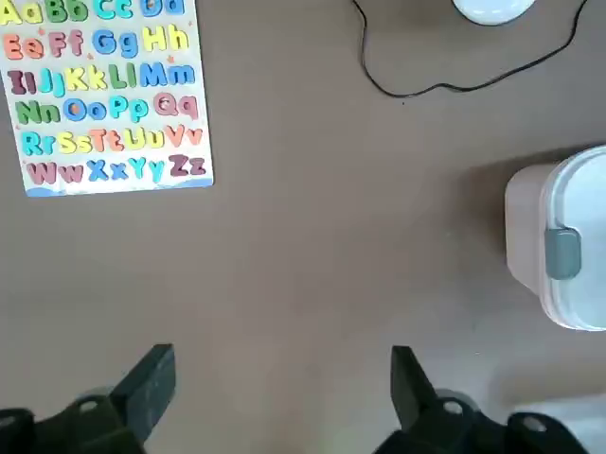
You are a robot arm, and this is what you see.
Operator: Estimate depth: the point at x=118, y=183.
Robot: In camera coordinates, the point at x=118, y=183 has a depth of 58.5cm.
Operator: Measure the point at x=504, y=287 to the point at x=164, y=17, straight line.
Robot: The point at x=504, y=287 and the point at x=164, y=17 sit about 69.3cm from each other.
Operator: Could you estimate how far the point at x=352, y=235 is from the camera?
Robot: The camera is separated from the point at x=352, y=235 by 60.9cm.
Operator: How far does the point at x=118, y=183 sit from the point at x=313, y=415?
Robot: The actual distance between the point at x=313, y=415 and the point at x=118, y=183 is close to 53.2cm.
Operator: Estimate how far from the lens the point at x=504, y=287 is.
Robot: From the viewpoint of this photo, the point at x=504, y=287 is 63.0cm away.
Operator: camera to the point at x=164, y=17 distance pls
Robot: Relative to the camera, the point at x=164, y=17 sits at a depth of 53.4cm.
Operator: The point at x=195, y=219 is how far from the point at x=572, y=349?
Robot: In the real scene, the point at x=572, y=349 and the point at x=195, y=219 are separated by 70.3cm, point to point.
